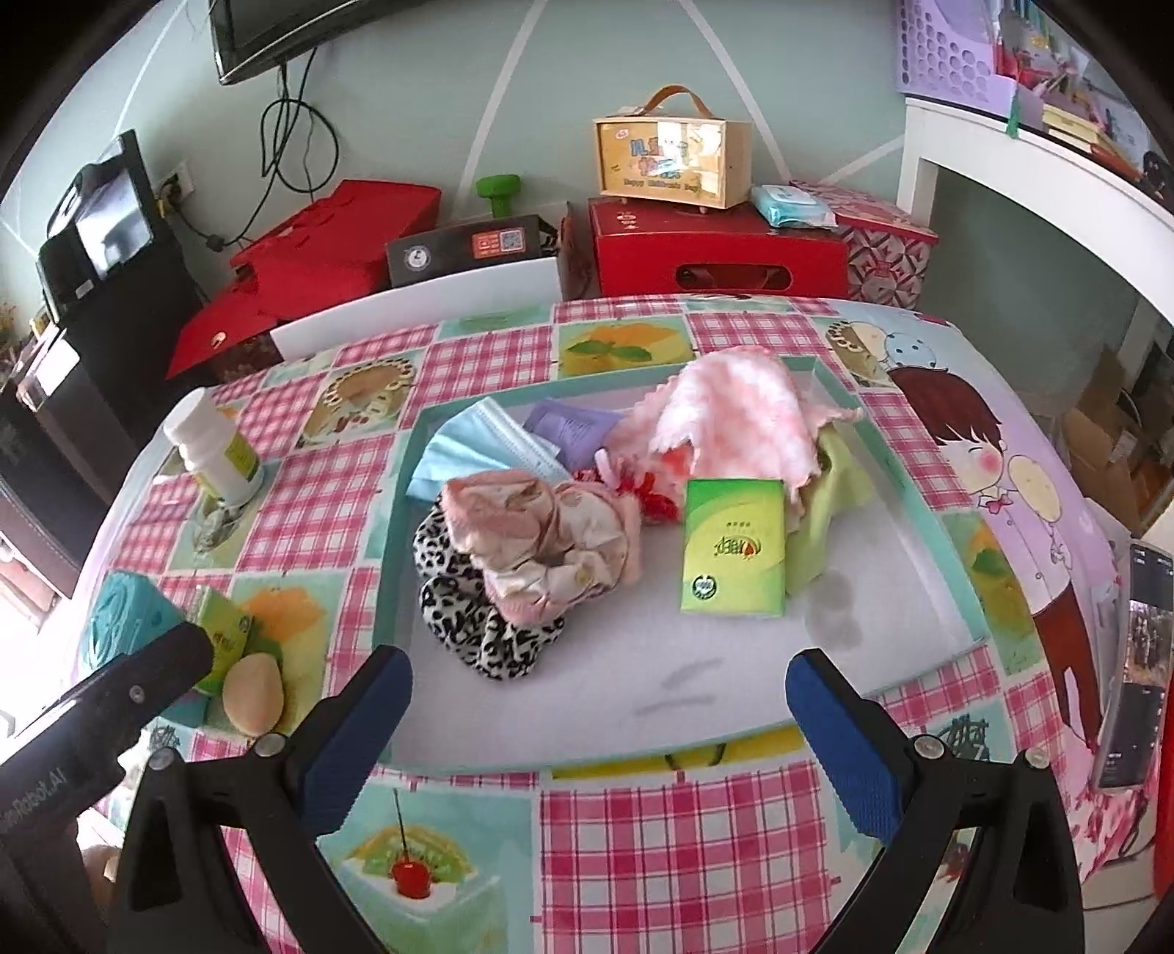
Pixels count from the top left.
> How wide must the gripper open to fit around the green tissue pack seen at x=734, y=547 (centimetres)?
4.7cm
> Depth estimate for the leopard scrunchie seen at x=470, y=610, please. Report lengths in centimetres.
20.1cm
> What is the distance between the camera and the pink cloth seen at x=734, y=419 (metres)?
0.236m
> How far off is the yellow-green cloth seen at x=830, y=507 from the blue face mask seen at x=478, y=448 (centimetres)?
19.4cm
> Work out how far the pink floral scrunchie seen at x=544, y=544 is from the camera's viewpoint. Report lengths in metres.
0.193m
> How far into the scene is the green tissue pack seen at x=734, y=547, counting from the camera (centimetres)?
19.6cm
